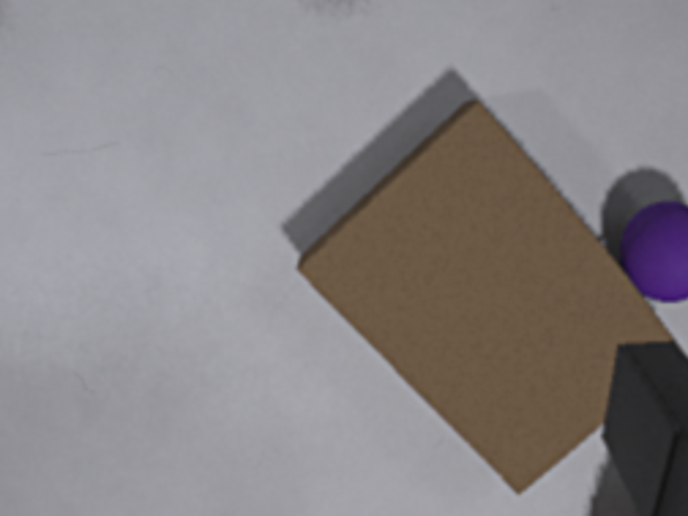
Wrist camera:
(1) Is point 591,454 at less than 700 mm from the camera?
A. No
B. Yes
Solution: B. Yes
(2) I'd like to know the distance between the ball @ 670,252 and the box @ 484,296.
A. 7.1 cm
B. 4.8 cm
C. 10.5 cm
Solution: A. 7.1 cm
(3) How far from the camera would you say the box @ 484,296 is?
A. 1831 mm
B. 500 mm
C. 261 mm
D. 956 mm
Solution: C. 261 mm
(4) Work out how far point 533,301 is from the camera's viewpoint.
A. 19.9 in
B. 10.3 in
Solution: B. 10.3 in
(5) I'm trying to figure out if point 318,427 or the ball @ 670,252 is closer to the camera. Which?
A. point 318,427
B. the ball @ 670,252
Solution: B. the ball @ 670,252
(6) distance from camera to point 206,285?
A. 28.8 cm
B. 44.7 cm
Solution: A. 28.8 cm
